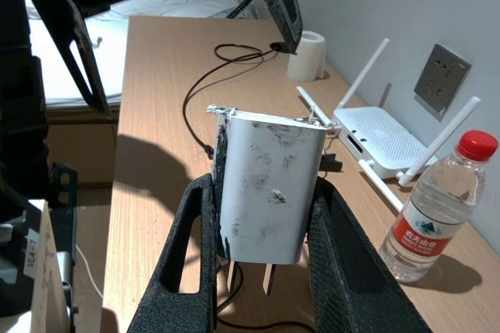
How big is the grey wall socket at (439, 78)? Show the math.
Physical size ≈ 10.8 cm
Endpoints: (424, 107), (454, 53)
Apparent size = √((454 - 424)² + (107 - 53)²) = 62 px
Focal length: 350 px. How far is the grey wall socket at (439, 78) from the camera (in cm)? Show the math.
Depth = focal length · physical size / apparent size = 350 · 10.8 / 62 = 61.0 cm
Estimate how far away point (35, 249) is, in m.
0.275
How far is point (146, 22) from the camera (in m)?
1.185
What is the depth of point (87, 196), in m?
1.595
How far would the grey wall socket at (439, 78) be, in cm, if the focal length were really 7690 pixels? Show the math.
Depth = focal length · physical size / apparent size = 7690 · 10.8 / 62 = 1339.5 cm
